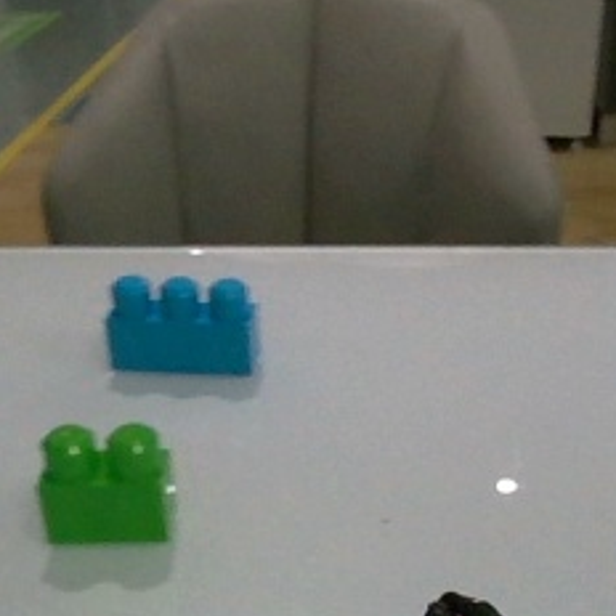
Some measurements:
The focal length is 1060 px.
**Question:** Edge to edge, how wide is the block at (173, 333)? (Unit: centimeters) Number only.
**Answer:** 6.2

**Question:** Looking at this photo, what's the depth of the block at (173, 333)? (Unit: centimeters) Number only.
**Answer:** 68.0

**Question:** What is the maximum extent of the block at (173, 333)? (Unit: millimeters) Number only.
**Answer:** 96

